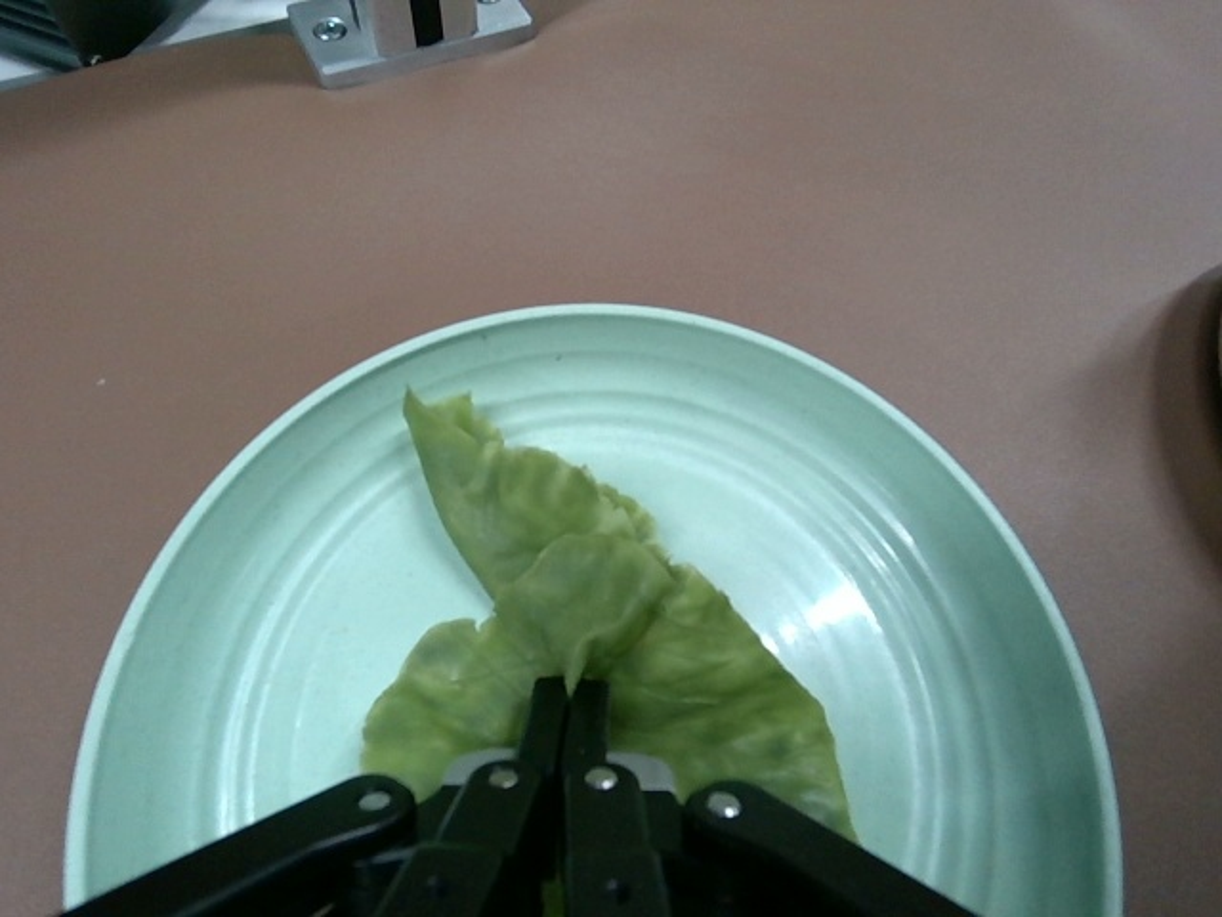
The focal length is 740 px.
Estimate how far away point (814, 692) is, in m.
0.17
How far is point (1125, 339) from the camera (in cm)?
23.3
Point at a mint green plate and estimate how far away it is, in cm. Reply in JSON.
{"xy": [846, 535], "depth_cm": 18.0}
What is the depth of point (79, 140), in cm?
23.7
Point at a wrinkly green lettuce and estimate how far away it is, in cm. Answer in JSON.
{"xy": [592, 602], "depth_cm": 15.3}
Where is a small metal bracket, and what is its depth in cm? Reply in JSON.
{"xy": [358, 42], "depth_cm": 25.9}
